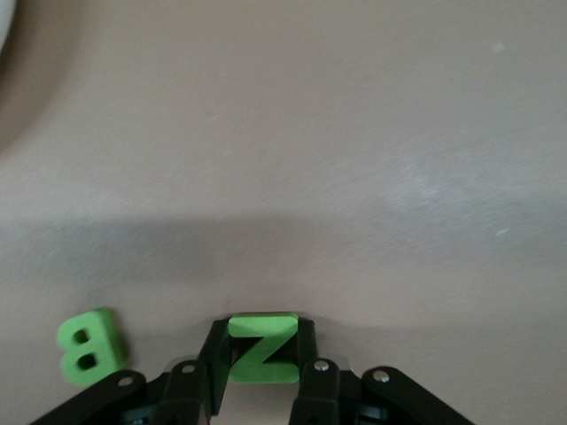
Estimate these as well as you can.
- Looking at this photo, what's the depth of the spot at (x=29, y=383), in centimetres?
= 16.4
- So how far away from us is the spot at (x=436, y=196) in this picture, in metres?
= 0.161
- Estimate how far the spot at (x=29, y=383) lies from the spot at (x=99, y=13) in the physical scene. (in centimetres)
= 18.4
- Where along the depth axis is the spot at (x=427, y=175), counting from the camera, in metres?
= 0.162
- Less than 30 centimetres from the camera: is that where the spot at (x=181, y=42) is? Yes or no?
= Yes
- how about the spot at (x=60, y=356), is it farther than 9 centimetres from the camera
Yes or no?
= Yes
